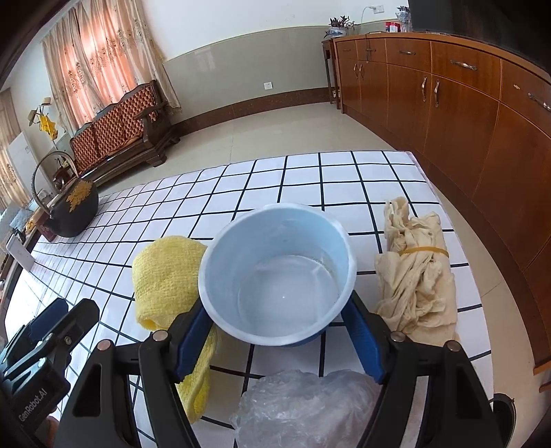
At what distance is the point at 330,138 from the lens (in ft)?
4.36

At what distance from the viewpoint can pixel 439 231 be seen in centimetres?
10.8

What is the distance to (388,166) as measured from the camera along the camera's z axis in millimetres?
223

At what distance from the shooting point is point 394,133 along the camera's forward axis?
1.03 m

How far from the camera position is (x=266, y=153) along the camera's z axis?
131.2cm

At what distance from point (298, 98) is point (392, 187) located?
7.691ft

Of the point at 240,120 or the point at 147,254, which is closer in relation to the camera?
the point at 147,254

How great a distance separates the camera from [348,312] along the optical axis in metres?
0.10

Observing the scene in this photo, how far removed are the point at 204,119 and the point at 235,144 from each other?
0.93m

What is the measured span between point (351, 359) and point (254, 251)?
91 mm

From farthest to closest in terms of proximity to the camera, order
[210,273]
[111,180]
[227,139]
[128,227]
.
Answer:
1. [111,180]
2. [227,139]
3. [128,227]
4. [210,273]

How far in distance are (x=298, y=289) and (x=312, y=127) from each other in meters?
1.68

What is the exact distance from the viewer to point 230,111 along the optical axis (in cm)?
201.7

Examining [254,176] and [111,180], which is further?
[111,180]

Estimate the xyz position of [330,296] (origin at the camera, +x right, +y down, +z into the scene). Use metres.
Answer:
(0.031, 0.034, 0.117)

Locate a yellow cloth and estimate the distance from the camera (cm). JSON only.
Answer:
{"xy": [165, 276], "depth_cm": 11.1}

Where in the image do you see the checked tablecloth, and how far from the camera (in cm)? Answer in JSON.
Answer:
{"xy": [310, 179], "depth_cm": 23.3}

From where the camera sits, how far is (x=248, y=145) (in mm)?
1472

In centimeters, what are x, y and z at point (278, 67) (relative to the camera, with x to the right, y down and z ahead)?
(2.6, -180.2, 170.1)

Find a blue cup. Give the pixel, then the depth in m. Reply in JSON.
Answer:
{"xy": [279, 272], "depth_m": 0.135}
